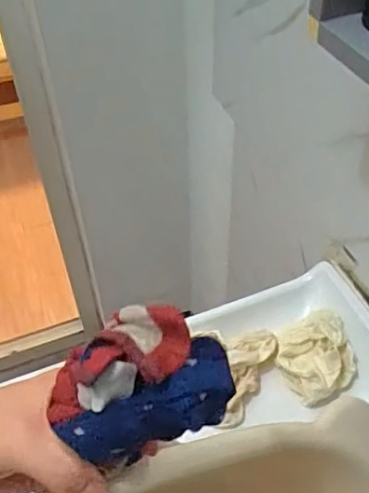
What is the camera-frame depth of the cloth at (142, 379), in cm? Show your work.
Edges: (49, 423), (221, 344)
Physical span parallel to the image plane ~ 9.9 cm
Span in pixels = sqrt((221 - 49)**2 + (423 - 344)**2) = 189 px
Focal length ~ 550 px
Distance from the camera = focal length * physical span / span in pixels = 550 * 9.9 / 189 = 28.8 cm
